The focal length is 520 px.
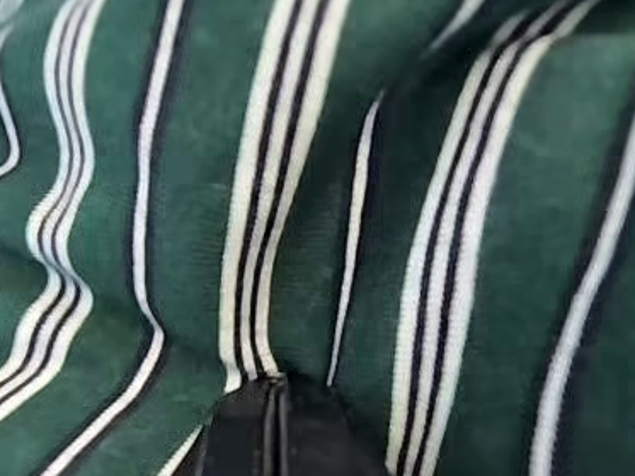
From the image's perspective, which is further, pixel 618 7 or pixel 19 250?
pixel 19 250

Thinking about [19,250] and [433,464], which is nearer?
[433,464]

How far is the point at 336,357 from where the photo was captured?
8.7 cm

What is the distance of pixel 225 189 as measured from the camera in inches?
3.36

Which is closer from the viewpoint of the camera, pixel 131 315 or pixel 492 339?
pixel 492 339

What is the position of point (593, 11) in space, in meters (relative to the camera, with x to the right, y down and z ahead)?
(0.038, -0.031, 0.079)

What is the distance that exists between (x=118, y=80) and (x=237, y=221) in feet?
0.103

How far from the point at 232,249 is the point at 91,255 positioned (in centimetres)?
3.2

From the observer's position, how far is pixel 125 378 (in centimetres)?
9.5

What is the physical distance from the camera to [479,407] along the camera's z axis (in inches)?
2.85

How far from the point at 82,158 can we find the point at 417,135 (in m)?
0.063

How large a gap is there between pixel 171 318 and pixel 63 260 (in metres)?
0.028

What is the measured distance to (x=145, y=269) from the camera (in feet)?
0.308

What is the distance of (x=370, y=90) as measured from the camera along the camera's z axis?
81 millimetres

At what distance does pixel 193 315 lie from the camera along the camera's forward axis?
0.305ft

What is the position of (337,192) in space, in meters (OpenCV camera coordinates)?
(0.003, -0.007, 0.088)

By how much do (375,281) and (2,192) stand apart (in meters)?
0.086

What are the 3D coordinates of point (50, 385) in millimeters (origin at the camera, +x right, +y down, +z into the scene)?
(-52, 28, 95)

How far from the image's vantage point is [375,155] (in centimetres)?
8.5

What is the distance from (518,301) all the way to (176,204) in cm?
5.6

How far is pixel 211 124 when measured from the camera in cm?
8.4
